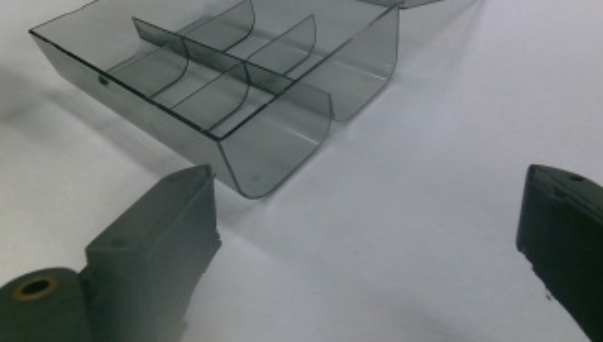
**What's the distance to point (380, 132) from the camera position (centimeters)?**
~20.0cm

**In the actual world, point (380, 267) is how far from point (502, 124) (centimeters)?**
~9.9cm

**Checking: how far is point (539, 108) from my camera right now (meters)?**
~0.194m

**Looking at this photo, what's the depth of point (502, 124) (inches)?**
~7.5in

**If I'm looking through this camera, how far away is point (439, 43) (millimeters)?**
~248mm

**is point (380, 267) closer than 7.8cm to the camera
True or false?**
False

